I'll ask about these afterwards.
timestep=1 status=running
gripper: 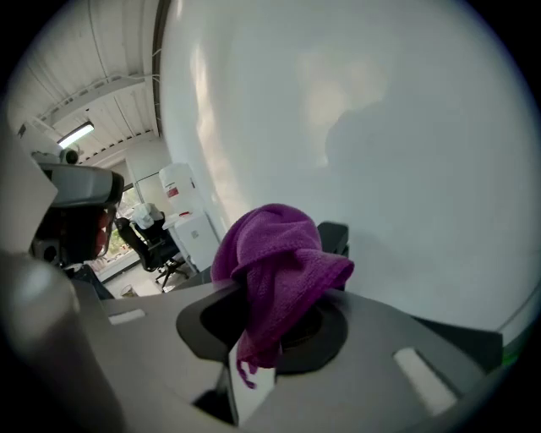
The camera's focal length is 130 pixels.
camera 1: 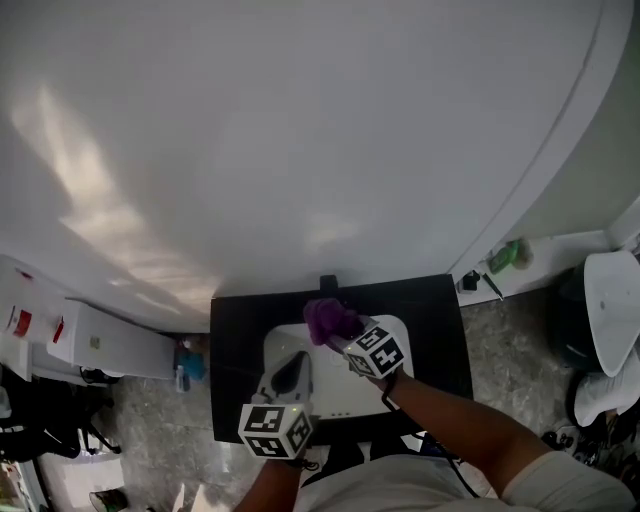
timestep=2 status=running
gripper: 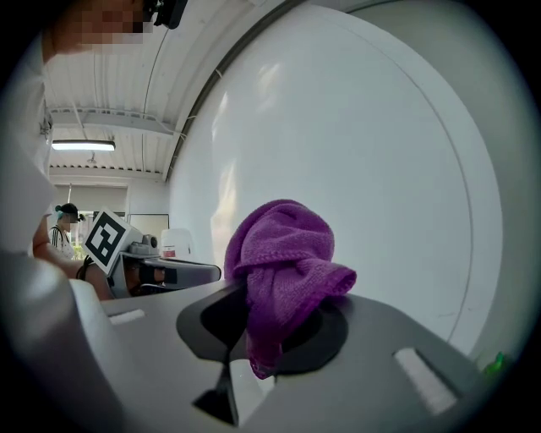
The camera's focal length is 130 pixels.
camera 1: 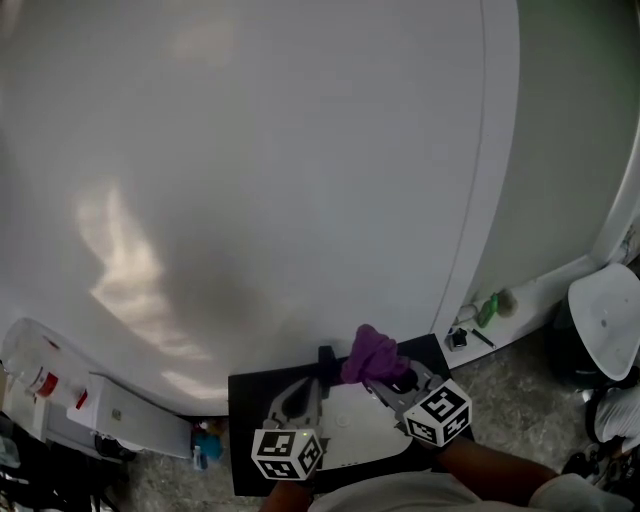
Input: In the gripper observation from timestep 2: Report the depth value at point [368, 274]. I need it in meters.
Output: About 0.225 m.
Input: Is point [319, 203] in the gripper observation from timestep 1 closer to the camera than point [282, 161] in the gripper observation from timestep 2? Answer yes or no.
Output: Yes.
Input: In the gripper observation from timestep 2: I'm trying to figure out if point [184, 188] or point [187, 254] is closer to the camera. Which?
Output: Point [187, 254].
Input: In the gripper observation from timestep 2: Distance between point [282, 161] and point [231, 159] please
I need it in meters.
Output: About 0.337 m.
